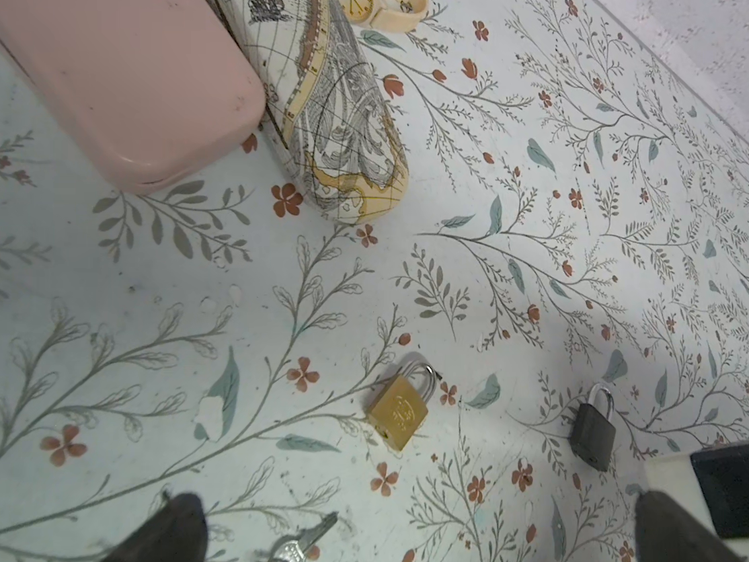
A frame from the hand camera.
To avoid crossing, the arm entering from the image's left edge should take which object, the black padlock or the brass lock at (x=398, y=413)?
the brass lock

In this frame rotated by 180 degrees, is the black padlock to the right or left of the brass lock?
left

